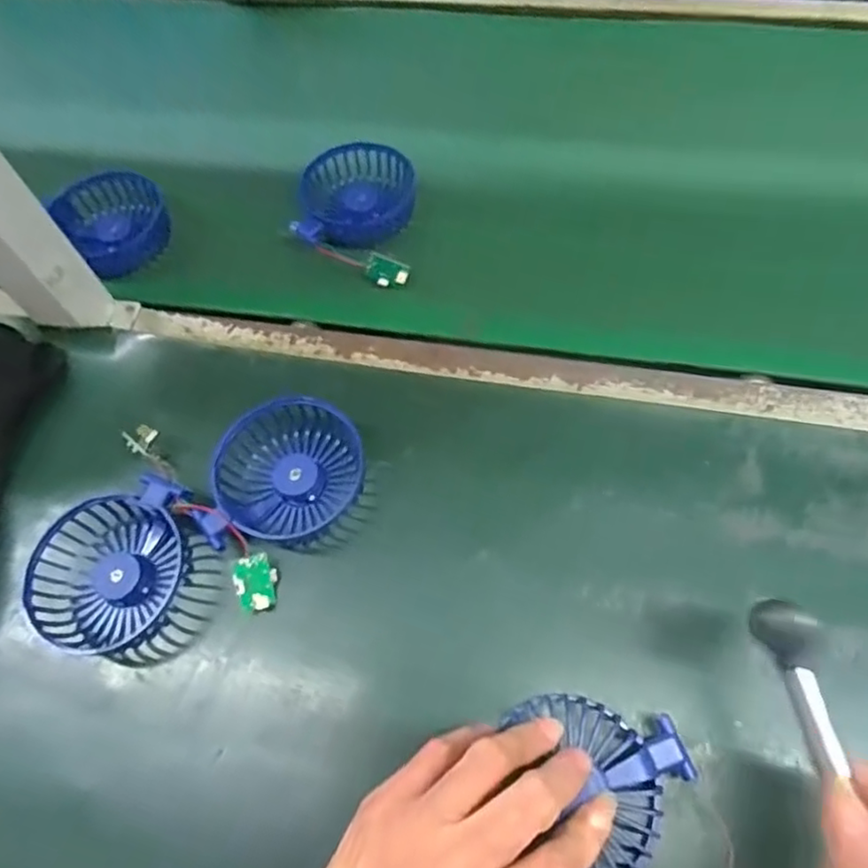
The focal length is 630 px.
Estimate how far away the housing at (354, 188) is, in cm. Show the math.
Edge pixels: (298, 195), (415, 195)
Actual size ≈ 9.4 cm
Size in the image = 415 − 298 = 117 px
Distance from the camera = focal length × actual size ÷ size in the image = 630 × 9.4 ÷ 117 = 50.6 cm
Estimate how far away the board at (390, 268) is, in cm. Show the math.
Edge pixels: (364, 270), (410, 270)
Actual size ≈ 3.4 cm
Size in the image = 410 − 364 = 46 px
Distance from the camera = focal length × actual size ÷ size in the image = 630 × 3.4 ÷ 46 = 46.6 cm
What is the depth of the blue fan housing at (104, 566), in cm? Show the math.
Edge pixels: (104, 495), (104, 656)
Actual size ≈ 9.4 cm
Size in the image = 656 − 495 = 161 px
Distance from the camera = focal length × actual size ÷ size in the image = 630 × 9.4 ÷ 161 = 36.8 cm
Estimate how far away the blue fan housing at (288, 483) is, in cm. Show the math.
Edge pixels: (210, 471), (366, 471)
Actual size ≈ 9.5 cm
Size in the image = 366 − 210 = 156 px
Distance from the camera = focal length × actual size ÷ size in the image = 630 × 9.5 ÷ 156 = 38.4 cm
